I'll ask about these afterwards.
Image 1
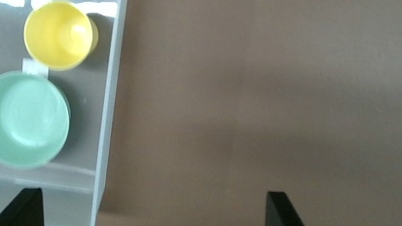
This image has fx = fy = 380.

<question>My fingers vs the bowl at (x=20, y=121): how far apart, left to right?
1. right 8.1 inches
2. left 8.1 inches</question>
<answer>2. left 8.1 inches</answer>
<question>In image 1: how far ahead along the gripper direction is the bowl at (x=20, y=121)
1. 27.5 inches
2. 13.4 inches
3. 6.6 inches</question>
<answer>2. 13.4 inches</answer>
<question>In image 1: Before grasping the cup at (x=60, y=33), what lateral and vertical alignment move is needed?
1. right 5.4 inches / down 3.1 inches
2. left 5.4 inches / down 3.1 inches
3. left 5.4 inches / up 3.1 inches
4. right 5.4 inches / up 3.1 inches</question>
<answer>3. left 5.4 inches / up 3.1 inches</answer>
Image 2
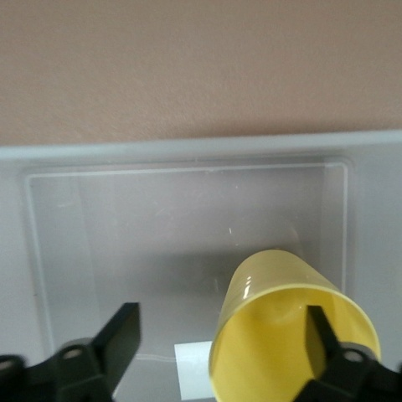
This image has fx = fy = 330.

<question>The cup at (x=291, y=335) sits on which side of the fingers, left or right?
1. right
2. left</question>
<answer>1. right</answer>
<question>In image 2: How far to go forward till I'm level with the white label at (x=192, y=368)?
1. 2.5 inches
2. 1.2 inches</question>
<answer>1. 2.5 inches</answer>
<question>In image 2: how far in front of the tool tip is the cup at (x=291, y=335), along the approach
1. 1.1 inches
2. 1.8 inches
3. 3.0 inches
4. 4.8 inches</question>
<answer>2. 1.8 inches</answer>
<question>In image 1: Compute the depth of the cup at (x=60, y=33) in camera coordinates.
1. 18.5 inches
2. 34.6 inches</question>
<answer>1. 18.5 inches</answer>
